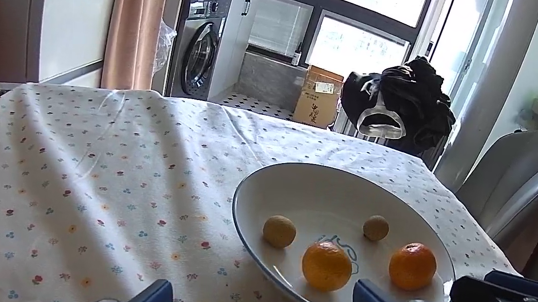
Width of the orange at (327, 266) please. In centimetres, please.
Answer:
4.1cm
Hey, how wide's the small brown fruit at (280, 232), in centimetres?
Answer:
2.8cm
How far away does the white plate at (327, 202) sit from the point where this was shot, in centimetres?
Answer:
36.1cm
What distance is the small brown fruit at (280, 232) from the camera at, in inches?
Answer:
11.5in
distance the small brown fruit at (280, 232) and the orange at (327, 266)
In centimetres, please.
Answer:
5.3cm
